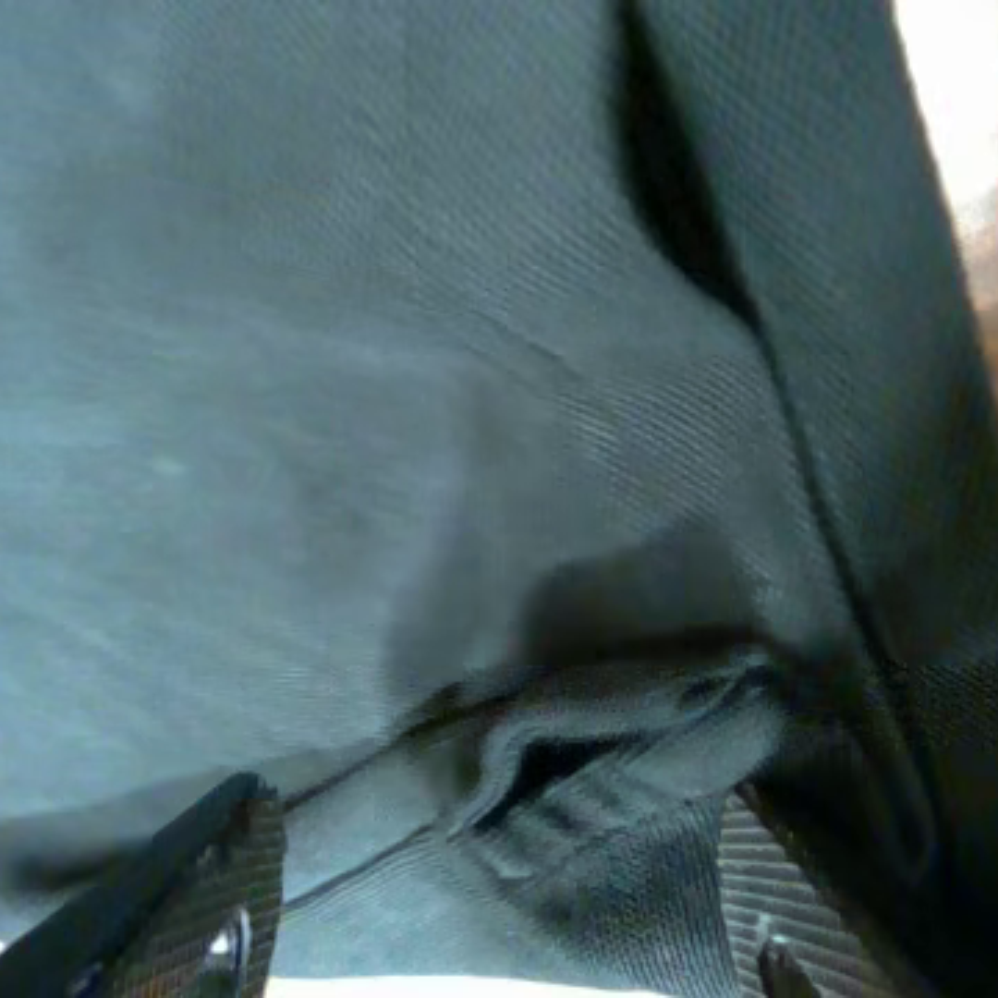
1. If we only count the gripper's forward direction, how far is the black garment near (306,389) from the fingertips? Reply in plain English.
To be level with the black garment near (306,389), the gripper must still advance 2.0 cm.
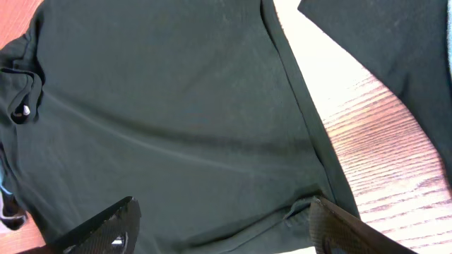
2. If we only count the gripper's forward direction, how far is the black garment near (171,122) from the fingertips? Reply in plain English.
To be level with the black garment near (171,122), the gripper must still advance 18.5 cm.
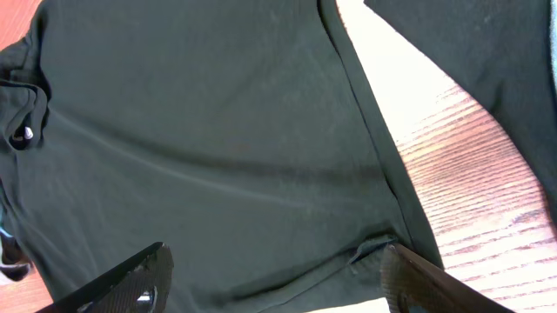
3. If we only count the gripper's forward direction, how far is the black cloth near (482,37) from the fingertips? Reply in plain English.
To be level with the black cloth near (482,37), the gripper must still advance 10.9 cm.
